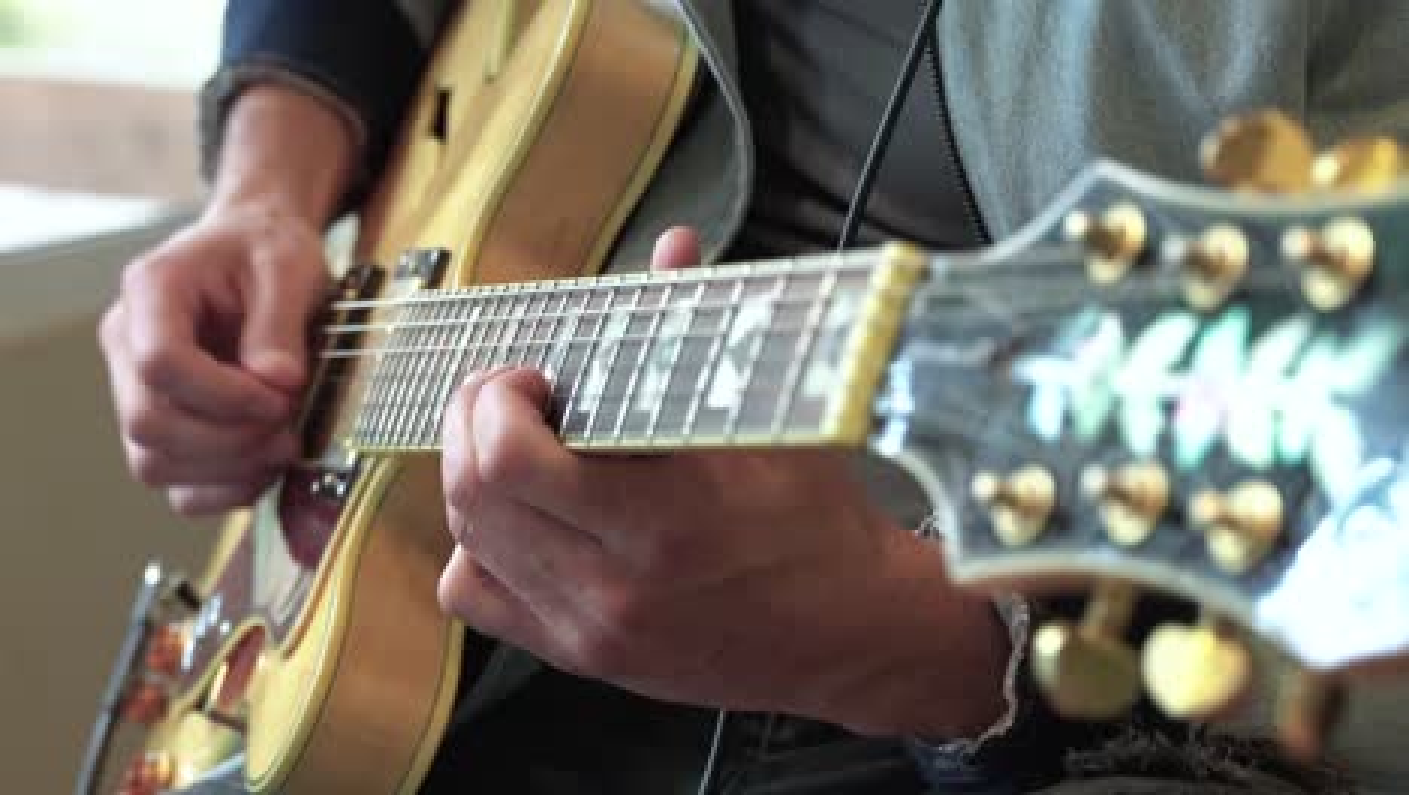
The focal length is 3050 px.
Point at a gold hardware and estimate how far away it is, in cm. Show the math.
Pixel: (1091, 657)
Opposite edges: (1073, 715), (1115, 582)
Size in pixels = √((1115 − 1073)² + (715 − 582)²) = 139 px
Real size ≈ 3.2 cm
Depth = focal length × real size / size in pixels = 3050 × 3.2 / 139 = 70.2 cm
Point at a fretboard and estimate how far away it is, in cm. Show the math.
Pixel: (654, 350)
Opposite edges: (371, 374), (895, 332)
Size in pixels = √((895 − 371)² + (374 − 332)²) = 526 px
Real size ≈ 14.2 cm
Depth = focal length × real size / size in pixels = 3050 × 14.2 / 526 = 82.3 cm
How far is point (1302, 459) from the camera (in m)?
0.689
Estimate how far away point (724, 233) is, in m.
1.086
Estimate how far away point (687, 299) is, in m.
0.831
